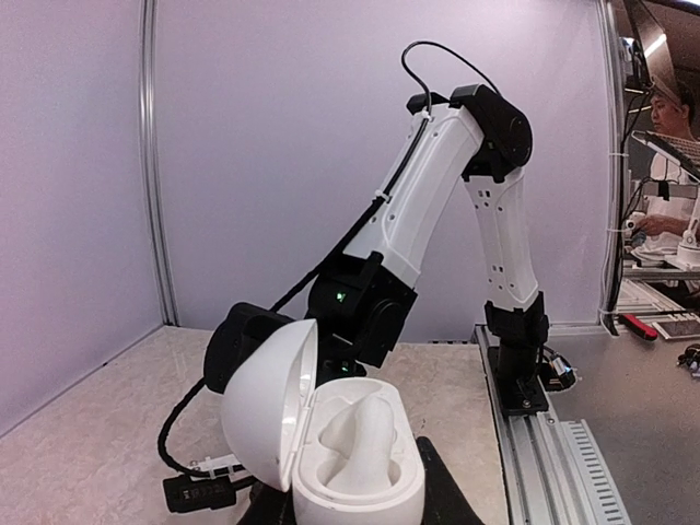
- is the point at x=640, y=142 more distant from the lens than the point at x=258, y=120
Reply YES or NO.
- NO
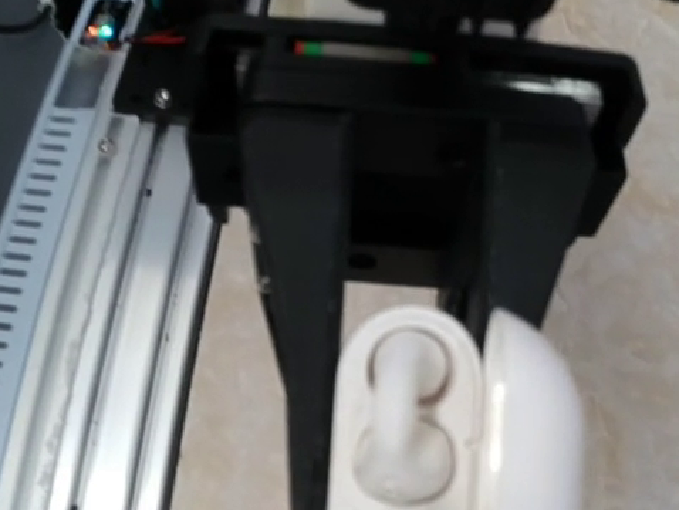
- is the point at x=358, y=318 more distant from the lens than the point at x=465, y=414
Reply YES or NO.
- YES
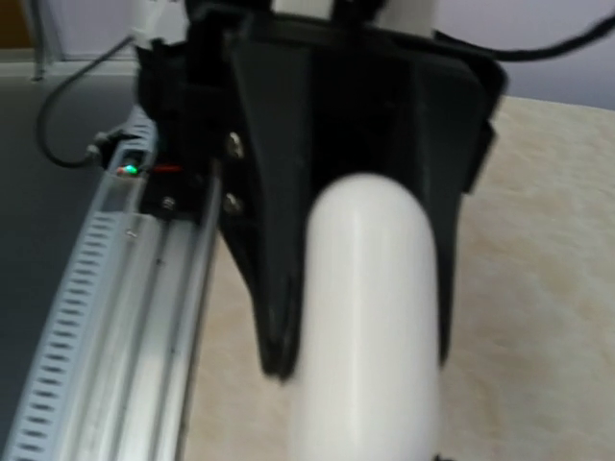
- is the point at x=71, y=46 more distant from the lens than the point at x=156, y=431
Reply YES or NO.
- YES
